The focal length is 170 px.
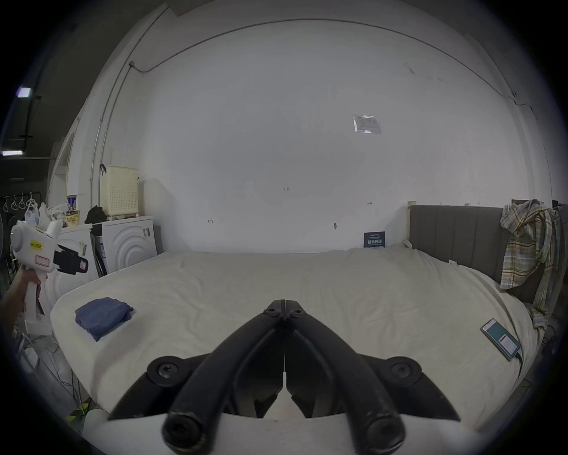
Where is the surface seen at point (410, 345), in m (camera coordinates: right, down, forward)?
(0.290, 0.271, 0.248)

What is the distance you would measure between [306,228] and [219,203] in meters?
0.704

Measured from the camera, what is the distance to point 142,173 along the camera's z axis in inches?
52.99

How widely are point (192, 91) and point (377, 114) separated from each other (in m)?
1.769

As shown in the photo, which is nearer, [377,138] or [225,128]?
[377,138]

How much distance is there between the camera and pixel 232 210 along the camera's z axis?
1255 mm

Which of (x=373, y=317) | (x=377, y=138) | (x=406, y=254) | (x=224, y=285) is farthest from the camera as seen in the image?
(x=377, y=138)

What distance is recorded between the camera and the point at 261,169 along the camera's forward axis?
1.193 meters

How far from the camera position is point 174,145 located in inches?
49.64

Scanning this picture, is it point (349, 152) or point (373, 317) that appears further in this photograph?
point (349, 152)

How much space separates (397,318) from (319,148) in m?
1.135

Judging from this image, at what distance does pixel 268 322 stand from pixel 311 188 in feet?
3.788

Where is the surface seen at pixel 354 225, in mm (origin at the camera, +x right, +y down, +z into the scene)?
(513, -13, 1154)

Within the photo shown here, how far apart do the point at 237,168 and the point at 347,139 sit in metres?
0.864

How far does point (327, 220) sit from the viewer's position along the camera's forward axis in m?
1.175

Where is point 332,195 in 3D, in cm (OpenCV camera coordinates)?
(34.3, -22.6, 115.3)

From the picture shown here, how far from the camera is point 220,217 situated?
4.174 feet

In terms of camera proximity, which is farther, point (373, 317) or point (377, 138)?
point (377, 138)

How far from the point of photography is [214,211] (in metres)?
1.275

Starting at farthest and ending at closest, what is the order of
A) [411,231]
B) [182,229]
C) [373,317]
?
1. [182,229]
2. [411,231]
3. [373,317]

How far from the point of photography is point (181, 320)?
398 millimetres

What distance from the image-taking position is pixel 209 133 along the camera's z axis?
120.8 centimetres

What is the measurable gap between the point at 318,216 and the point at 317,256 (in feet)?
1.006
